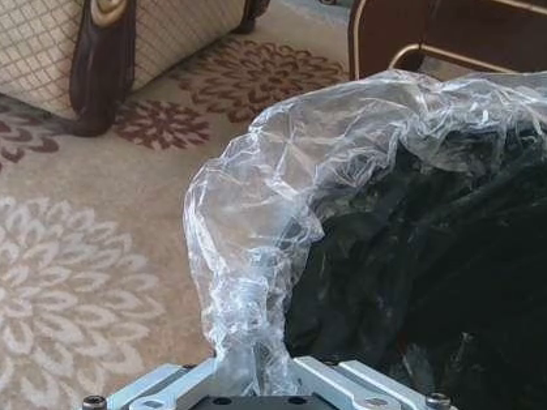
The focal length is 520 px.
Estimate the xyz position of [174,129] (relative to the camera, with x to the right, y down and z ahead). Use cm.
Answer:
(-22.2, -16.6, 113.5)

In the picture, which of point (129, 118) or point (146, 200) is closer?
point (146, 200)

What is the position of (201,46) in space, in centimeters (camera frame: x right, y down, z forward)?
(-19.7, -42.9, 140.2)

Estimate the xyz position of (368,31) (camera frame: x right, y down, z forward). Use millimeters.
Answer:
(154, -285, 883)

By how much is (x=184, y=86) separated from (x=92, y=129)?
1.160 ft

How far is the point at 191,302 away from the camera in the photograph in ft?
2.447

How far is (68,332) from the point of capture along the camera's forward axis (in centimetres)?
65.7

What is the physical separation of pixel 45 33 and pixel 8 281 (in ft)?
1.495

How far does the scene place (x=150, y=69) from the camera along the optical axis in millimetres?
1174

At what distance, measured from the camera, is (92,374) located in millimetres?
616

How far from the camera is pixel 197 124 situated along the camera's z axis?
1.178 m

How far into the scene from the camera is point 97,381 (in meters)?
0.610

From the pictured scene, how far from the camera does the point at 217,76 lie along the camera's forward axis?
1406 mm

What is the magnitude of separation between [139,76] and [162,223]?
16.77 inches

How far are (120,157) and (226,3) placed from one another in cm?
66.4

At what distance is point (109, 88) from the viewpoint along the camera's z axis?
3.295 ft

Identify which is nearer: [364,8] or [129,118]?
[364,8]

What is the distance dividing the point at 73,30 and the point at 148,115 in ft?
0.992

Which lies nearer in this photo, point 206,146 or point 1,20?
point 1,20

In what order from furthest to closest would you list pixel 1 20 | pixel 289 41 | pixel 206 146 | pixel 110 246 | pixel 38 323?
pixel 289 41 → pixel 206 146 → pixel 1 20 → pixel 110 246 → pixel 38 323

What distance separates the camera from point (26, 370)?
59.9 centimetres

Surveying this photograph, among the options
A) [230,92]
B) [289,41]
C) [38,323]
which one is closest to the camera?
[38,323]

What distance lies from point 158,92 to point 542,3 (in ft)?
2.701
